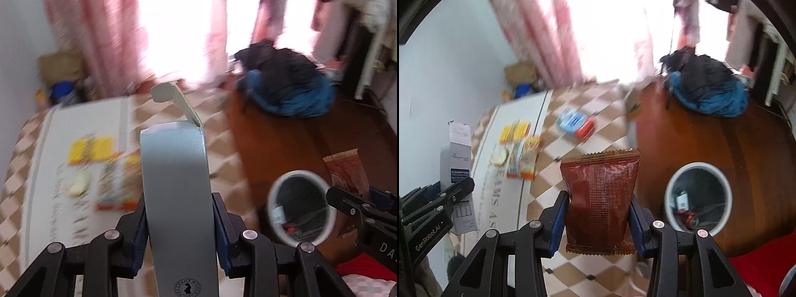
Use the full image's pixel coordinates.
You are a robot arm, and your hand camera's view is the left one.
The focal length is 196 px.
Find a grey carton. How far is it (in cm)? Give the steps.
Position in the image: (178, 204)
Opposite edges: (144, 198), (211, 191)
Apparent size = √((211 - 144)² + (198 - 191)²) = 67 px
Real size ≈ 3.3 cm
Depth = focal length · real size / apparent size = 196 · 3.3 / 67 = 9.7 cm
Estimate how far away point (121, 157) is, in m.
0.380
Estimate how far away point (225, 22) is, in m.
0.835
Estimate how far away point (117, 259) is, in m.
0.065
